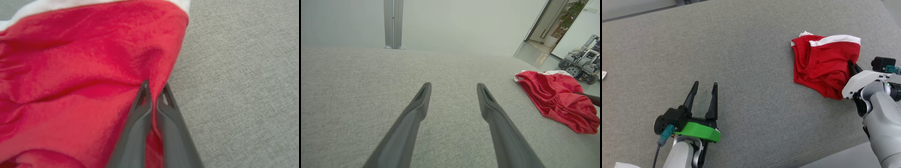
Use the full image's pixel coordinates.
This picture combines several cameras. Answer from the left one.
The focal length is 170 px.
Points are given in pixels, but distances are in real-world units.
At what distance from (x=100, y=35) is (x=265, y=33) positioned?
16.2 centimetres

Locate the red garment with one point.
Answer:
(73, 61)

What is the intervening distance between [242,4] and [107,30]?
0.167 m

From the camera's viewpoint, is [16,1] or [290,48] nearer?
[290,48]

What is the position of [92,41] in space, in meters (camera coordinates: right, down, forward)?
(-0.041, -0.031, 0.118)

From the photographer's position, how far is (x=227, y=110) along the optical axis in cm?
13.2

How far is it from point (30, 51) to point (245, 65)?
179 mm

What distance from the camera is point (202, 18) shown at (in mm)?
178

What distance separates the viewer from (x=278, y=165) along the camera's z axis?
11.5 cm

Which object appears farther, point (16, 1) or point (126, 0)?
point (16, 1)

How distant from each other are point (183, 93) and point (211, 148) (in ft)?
0.143

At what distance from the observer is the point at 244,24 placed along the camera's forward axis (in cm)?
17.2

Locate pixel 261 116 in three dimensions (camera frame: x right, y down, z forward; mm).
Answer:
(86, 25, 130)

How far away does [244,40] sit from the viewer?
163 millimetres

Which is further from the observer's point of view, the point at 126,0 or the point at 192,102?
the point at 192,102

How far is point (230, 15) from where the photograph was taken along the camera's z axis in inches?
7.03

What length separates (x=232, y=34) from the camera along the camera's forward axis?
16.6cm

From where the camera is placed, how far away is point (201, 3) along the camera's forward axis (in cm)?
19.0
